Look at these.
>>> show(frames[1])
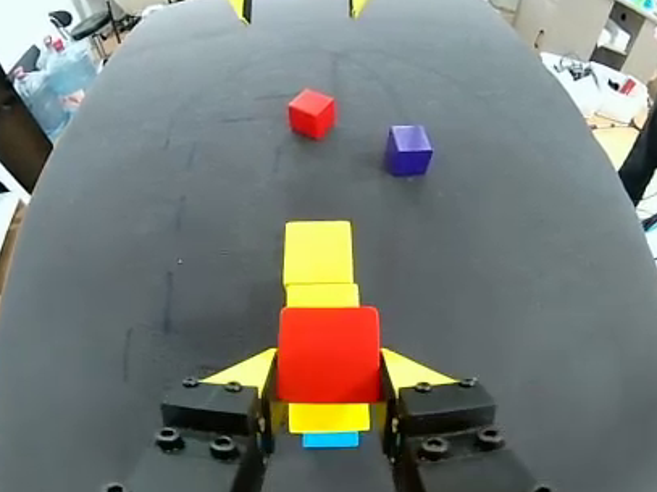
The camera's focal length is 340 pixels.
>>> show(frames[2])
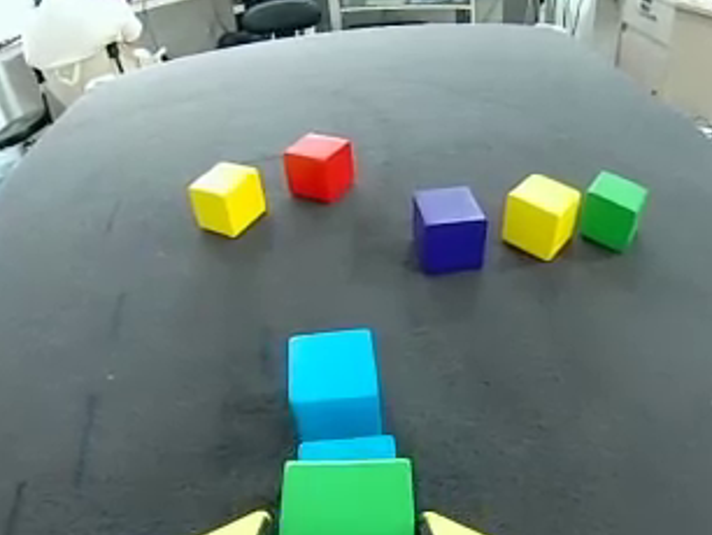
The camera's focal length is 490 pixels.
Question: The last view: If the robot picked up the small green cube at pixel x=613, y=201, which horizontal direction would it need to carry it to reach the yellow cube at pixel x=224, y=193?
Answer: left

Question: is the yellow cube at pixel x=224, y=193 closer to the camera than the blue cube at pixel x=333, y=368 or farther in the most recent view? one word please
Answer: farther

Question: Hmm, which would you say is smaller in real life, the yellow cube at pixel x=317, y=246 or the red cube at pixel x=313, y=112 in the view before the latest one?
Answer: the yellow cube

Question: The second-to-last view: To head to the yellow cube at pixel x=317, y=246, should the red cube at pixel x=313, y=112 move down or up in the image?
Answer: down

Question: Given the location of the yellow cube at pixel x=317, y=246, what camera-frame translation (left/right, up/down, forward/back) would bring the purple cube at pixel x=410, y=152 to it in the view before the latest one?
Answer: left by 7 cm / down by 7 cm / back by 11 cm

